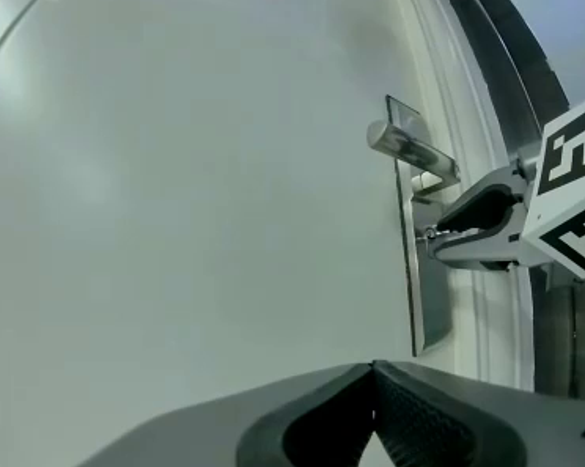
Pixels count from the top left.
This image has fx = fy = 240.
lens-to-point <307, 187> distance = 21.1 centimeters
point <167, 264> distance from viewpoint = 16.1 centimeters
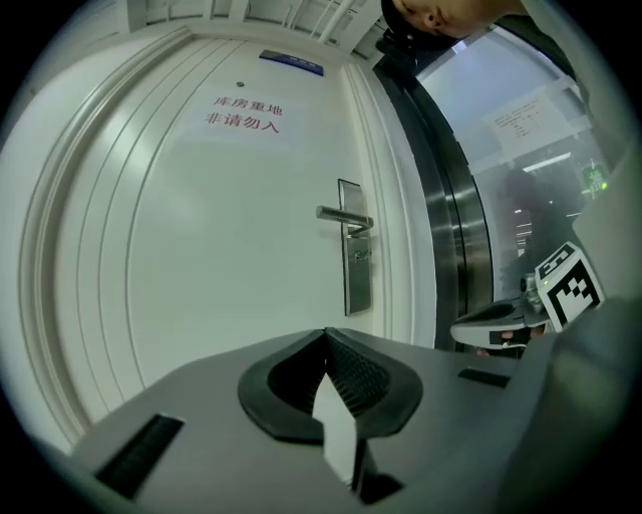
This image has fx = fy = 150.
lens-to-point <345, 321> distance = 31.9 centimeters
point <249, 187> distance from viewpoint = 26.9 centimeters
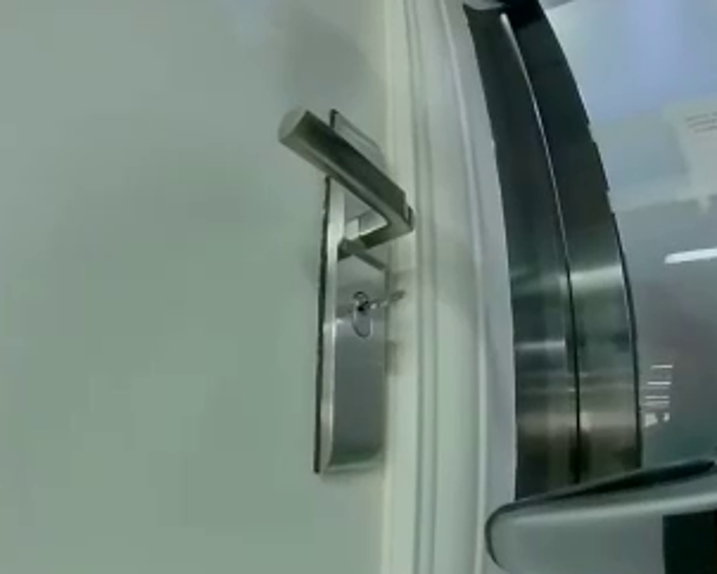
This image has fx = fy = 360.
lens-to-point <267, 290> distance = 25.6 centimeters
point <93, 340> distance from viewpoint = 16.3 centimeters
